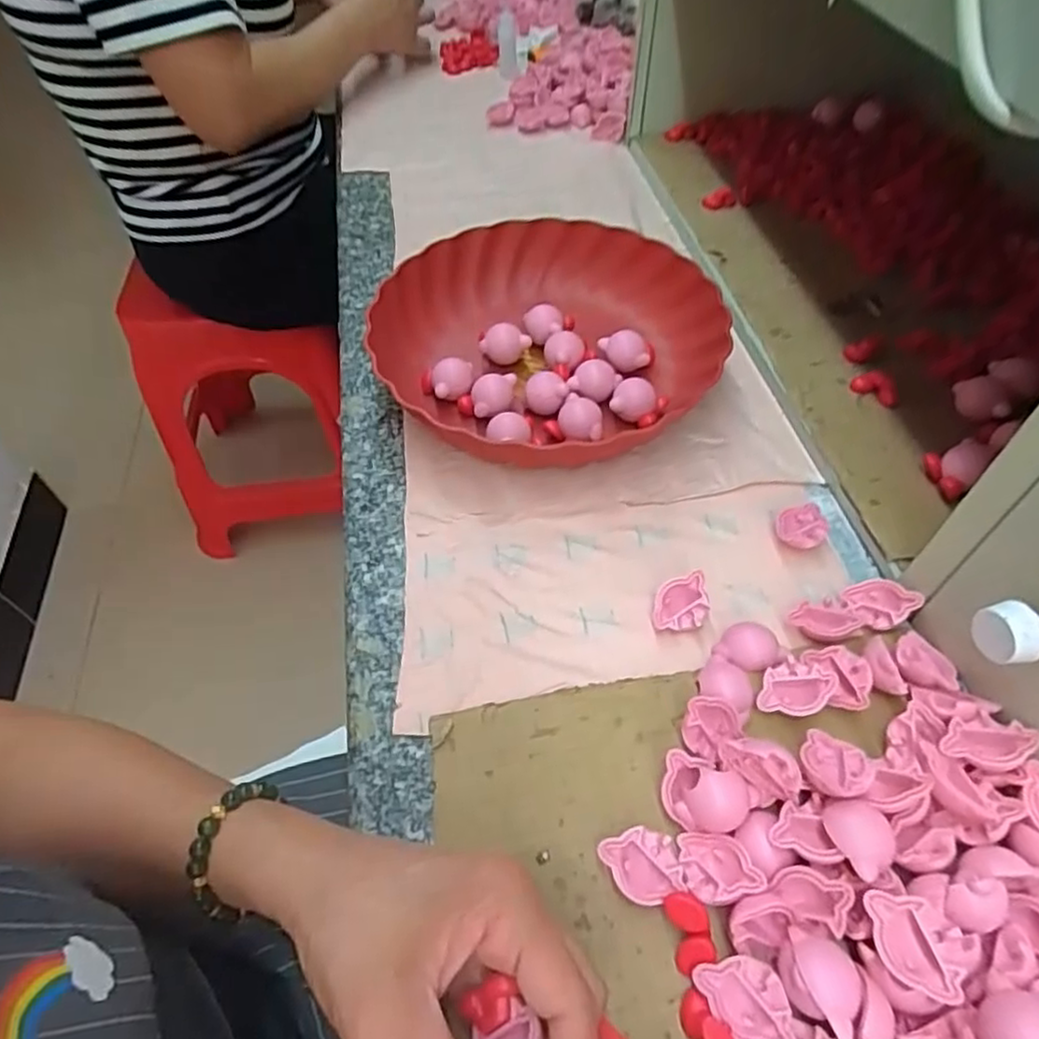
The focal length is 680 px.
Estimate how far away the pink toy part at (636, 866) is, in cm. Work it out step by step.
Edge pixels: (627, 829), (660, 905)
Physical size ≈ 3.5 cm
Size in pixels = √((660 - 627)² + (905 - 829)²) = 83 px
Distance from the camera = focal length · physical size / size in pixels = 680 · 3.5 / 83 = 28.7 cm
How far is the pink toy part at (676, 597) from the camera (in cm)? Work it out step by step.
Edge pixels: (690, 572), (690, 631)
Physical size ≈ 3.2 cm
Size in pixels = 631 - 572 = 59 px
Distance from the camera = focal length · physical size / size in pixels = 680 · 3.2 / 59 = 36.9 cm
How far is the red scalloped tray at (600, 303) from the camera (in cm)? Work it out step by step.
Edge pixels: (365, 342), (731, 342)
Physical size ≈ 26.2 cm
Size in pixels = 731 - 365 = 366 px
Distance from the camera = focal length · physical size / size in pixels = 680 · 26.2 / 366 = 48.7 cm
